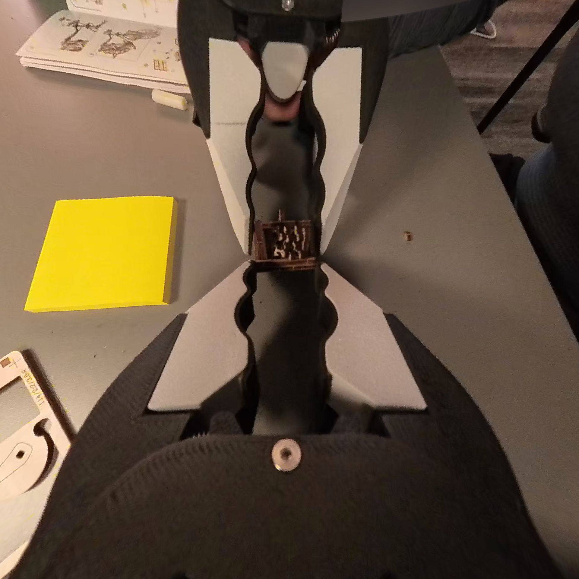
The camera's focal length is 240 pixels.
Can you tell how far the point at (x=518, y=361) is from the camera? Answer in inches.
5.9 in
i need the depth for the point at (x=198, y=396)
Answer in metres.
0.065 m
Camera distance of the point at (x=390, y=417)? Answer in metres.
0.061 m
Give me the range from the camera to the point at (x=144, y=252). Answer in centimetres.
15.5 cm
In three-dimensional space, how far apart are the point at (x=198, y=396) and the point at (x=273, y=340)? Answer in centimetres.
8.4 cm
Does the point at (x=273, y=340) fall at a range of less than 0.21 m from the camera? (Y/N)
Y
